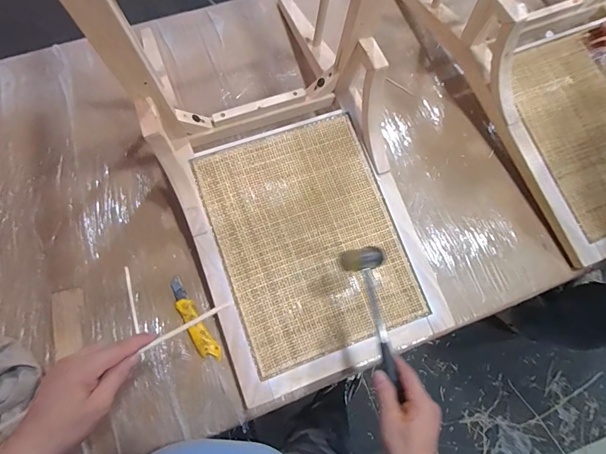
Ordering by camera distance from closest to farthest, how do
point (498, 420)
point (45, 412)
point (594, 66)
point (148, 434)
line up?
point (45, 412)
point (148, 434)
point (594, 66)
point (498, 420)

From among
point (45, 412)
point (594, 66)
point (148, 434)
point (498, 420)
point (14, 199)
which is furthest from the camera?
point (498, 420)

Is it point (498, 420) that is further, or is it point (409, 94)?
point (498, 420)

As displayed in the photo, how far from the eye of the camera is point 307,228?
71.0 centimetres

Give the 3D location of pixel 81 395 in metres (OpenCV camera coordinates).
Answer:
(-0.238, 0.181, 0.368)

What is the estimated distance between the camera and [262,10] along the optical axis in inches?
37.97

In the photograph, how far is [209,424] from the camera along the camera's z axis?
64.6 cm

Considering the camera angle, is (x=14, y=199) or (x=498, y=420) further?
(x=498, y=420)

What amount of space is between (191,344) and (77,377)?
1.014 feet

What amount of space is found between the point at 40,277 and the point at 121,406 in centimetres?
30.8

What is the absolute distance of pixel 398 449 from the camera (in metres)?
0.471

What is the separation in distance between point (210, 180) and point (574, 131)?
791 millimetres

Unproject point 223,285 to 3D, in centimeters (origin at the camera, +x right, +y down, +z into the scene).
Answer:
(-15.3, 11.2, 67.4)

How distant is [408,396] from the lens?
1.649ft

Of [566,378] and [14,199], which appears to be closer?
[14,199]

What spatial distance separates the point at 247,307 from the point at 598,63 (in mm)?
952

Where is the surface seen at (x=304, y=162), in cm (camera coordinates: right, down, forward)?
(0.3, -13.4, 73.1)

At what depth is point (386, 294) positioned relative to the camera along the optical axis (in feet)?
2.316

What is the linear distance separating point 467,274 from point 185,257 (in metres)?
0.596

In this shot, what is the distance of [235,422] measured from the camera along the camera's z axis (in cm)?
65.3

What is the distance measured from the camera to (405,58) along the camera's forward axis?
92.3 cm

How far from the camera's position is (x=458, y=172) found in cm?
82.4

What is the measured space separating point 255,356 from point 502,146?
69.5 cm
